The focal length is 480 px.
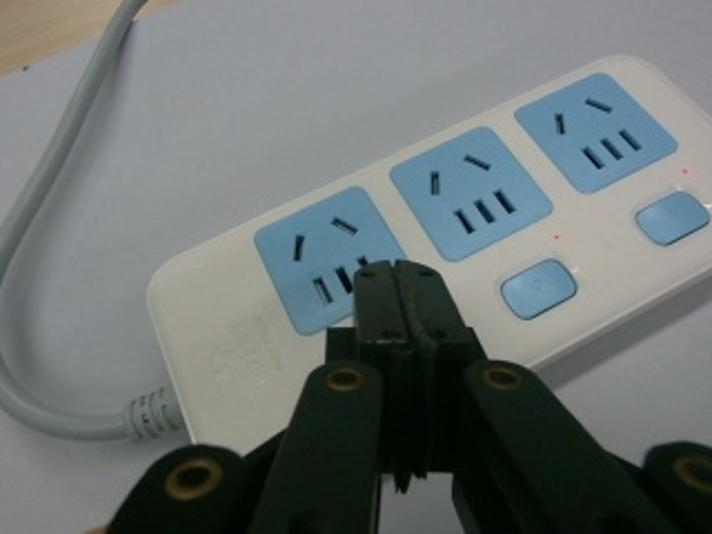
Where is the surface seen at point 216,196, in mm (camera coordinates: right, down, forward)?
(-51, -26, 176)

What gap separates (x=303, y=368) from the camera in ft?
0.385

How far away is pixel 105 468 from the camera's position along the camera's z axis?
0.139 m

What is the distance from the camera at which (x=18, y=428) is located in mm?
146

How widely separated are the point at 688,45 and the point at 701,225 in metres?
0.111

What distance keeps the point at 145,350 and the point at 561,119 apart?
146mm

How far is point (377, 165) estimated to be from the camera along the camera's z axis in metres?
0.140

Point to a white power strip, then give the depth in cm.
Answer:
[570,256], 12.4 cm

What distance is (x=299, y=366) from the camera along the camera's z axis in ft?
0.386

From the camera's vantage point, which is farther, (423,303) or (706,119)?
(706,119)

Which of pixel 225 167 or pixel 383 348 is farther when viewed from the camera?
pixel 225 167

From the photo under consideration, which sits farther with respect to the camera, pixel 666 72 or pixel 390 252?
pixel 666 72

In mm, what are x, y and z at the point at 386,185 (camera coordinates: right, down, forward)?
(8, -23, 137)

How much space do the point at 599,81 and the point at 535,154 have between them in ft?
0.115

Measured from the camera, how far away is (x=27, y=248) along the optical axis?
0.173 meters

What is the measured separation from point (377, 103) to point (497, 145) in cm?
6.7

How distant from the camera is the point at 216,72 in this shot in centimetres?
20.2

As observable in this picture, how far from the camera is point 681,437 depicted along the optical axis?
0.132m
